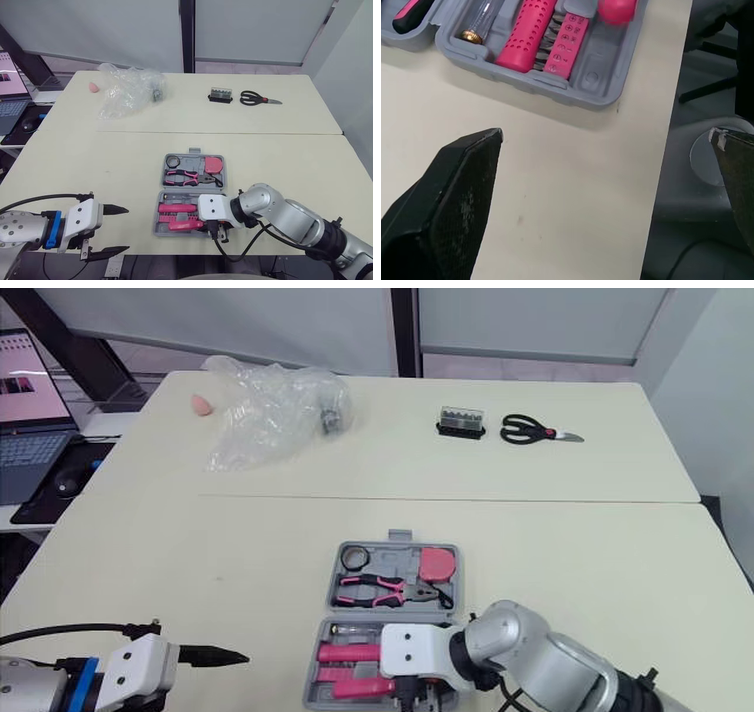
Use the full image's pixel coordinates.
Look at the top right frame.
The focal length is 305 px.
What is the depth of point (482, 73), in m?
0.190
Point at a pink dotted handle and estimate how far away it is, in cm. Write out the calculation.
Pixel: (535, 8)
Edges: (522, 3), (551, 16)
Size in the image = √((551 − 522)² + (16 − 3)²) = 32 px
Actual size ≈ 2.1 cm
Distance = focal length × actual size / size in the image = 305 × 2.1 / 32 = 20.0 cm
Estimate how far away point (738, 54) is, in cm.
30.2
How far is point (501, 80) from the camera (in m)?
0.192
